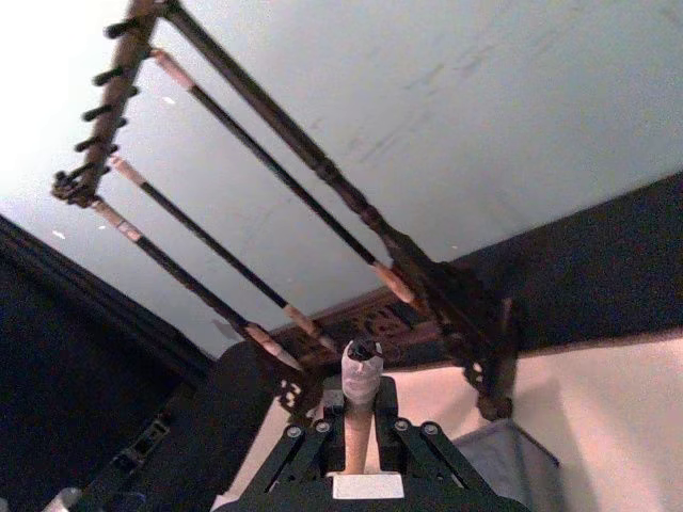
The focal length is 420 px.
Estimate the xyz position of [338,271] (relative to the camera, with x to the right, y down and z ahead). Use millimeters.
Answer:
(0, 22, 615)

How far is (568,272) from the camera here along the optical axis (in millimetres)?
342

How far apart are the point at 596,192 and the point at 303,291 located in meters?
0.447

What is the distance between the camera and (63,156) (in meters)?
0.692

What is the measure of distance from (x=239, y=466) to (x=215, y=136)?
419mm

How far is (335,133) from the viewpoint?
440mm

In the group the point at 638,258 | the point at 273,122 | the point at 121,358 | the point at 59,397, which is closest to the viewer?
the point at 273,122

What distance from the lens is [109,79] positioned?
0.261 m

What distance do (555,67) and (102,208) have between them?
15.81 inches

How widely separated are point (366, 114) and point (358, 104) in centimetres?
1.3

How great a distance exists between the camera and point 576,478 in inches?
9.01

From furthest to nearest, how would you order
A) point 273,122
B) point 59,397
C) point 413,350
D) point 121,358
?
point 121,358
point 59,397
point 413,350
point 273,122

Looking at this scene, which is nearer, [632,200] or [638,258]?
[638,258]

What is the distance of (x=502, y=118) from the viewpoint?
35.8cm

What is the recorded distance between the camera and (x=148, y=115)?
0.535 meters

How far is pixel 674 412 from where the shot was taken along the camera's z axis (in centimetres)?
21.5

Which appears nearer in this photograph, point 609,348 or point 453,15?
point 609,348

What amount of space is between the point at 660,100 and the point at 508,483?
28.6 centimetres

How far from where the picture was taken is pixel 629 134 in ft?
1.068

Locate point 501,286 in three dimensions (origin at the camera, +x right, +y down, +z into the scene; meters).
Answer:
(0.153, 0.028, 0.396)

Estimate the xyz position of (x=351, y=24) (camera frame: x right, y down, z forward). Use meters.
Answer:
(0.011, -0.196, 0.351)

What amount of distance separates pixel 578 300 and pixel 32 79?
71.8 cm

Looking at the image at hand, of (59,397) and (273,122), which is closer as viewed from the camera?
(273,122)
